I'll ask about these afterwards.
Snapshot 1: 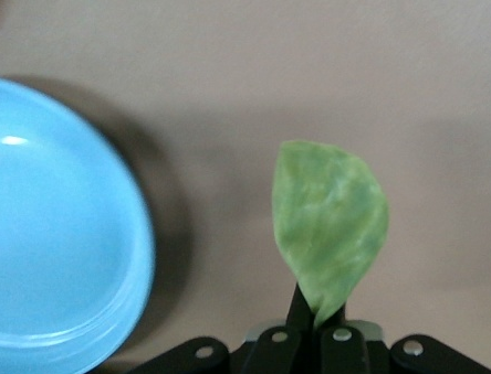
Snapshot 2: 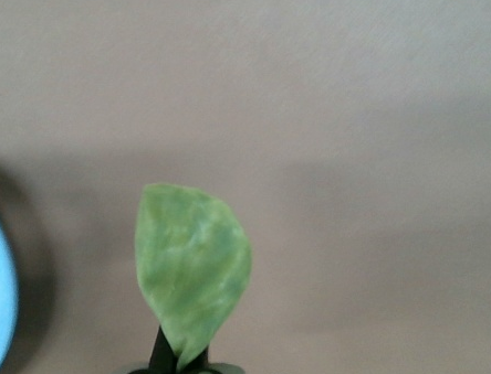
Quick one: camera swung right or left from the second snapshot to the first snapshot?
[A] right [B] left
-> B
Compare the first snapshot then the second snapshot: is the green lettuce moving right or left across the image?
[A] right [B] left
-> B
